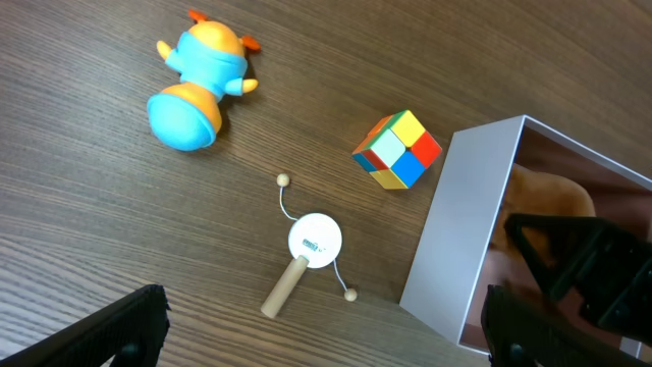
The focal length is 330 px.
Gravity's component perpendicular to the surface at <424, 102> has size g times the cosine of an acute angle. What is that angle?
About 0 deg

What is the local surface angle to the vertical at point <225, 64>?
About 48 deg

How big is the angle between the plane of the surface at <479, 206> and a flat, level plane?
About 86 deg

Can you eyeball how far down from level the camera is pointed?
About 75 deg

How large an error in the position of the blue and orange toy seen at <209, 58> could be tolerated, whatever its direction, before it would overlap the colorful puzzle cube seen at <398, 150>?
About 3.9 inches

